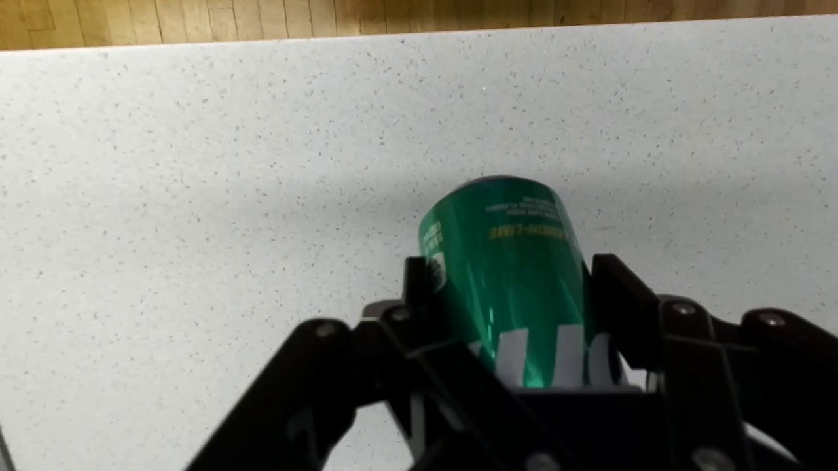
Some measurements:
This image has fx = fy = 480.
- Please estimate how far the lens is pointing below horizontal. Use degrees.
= 72
